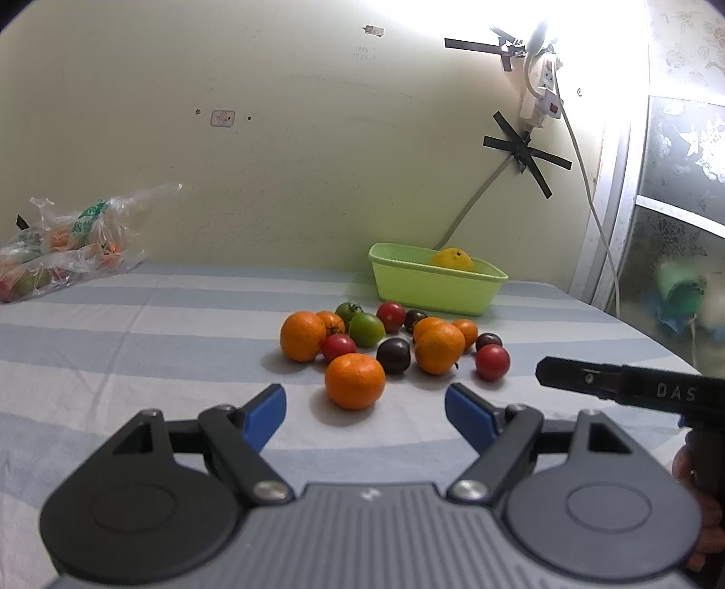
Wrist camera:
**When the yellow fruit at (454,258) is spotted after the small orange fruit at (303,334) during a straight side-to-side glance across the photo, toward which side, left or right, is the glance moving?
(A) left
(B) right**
(B) right

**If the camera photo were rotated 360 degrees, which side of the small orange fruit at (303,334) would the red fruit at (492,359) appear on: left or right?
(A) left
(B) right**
(B) right

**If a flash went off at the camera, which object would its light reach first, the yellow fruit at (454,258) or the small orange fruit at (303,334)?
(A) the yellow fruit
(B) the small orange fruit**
(B) the small orange fruit

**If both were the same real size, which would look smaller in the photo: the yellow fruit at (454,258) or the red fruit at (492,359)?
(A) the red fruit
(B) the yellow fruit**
(B) the yellow fruit

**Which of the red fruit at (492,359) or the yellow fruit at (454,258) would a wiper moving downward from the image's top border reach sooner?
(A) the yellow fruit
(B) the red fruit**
(A) the yellow fruit

